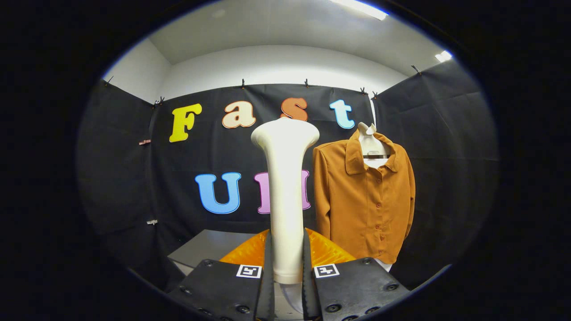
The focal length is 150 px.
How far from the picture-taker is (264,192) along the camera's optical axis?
36.58 inches

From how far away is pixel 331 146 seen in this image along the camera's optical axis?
46.1 cm

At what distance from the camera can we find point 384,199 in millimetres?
421

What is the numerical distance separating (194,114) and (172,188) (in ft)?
2.070

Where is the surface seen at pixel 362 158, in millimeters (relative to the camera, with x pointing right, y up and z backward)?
(232, 27, -414)

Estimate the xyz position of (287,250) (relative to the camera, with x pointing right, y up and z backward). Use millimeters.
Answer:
(0, -81, -104)

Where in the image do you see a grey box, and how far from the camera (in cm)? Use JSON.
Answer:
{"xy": [206, 249], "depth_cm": 39.6}

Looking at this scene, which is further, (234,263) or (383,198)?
(383,198)

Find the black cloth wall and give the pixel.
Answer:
(446, 147)

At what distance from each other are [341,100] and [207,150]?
112.1cm

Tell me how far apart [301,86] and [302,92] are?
0.270 feet

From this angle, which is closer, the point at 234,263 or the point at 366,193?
the point at 234,263

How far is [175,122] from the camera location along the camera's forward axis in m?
0.799

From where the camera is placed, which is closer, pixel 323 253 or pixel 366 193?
pixel 323 253

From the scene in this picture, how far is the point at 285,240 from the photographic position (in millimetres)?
110

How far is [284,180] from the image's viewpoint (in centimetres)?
13.8

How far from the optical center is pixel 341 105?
3.464ft

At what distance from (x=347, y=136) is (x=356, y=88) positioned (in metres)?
0.638

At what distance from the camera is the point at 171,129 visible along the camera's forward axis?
0.791 m
